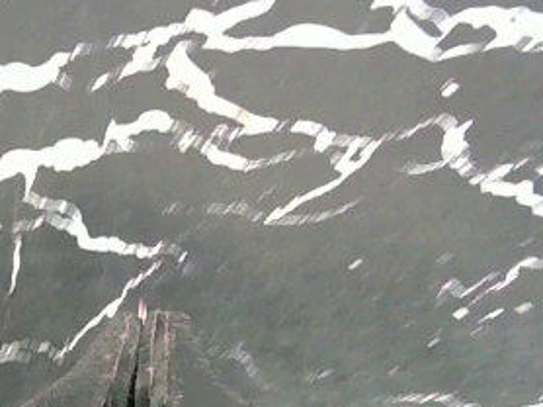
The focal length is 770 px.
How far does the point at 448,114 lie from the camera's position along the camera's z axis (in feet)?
0.789

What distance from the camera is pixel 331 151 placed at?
229 mm

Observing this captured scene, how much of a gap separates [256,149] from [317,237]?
0.033m

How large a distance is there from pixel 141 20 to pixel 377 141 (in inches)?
3.41

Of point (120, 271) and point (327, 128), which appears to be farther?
point (327, 128)

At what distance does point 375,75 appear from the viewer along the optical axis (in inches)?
9.70

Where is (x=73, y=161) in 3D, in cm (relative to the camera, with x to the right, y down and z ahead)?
(-5.8, -1.2, 21.9)

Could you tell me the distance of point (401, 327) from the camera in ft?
0.659

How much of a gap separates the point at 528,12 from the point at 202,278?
0.482 ft

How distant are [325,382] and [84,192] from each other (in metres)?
0.084

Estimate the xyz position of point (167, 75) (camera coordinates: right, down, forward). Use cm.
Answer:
(-3.3, -4.0, 23.9)

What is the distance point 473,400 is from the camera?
0.631ft

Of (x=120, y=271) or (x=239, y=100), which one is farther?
(x=239, y=100)

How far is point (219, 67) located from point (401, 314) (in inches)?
3.77

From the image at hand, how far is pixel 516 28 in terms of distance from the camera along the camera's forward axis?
0.862 ft

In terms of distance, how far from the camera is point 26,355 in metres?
0.187

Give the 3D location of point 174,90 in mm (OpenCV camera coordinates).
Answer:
(-30, -34, 236)

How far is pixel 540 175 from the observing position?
231 millimetres

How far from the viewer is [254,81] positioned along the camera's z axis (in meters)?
0.241

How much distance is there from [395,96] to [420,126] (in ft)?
0.042

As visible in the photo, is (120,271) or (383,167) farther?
(383,167)
